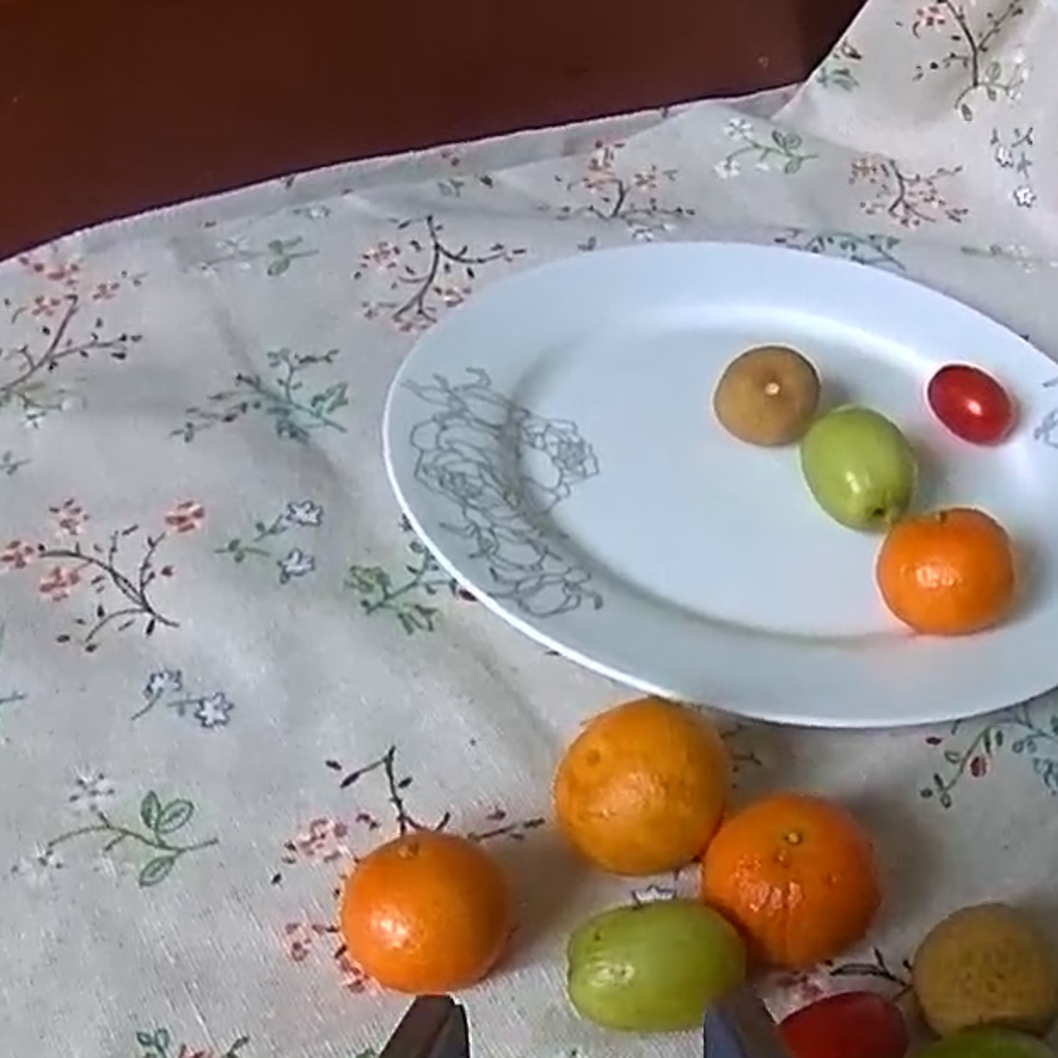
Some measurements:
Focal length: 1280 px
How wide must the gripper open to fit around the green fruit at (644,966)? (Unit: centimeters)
roughly 3.2 cm
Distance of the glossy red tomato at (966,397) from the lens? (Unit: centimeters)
roughly 34.0 cm
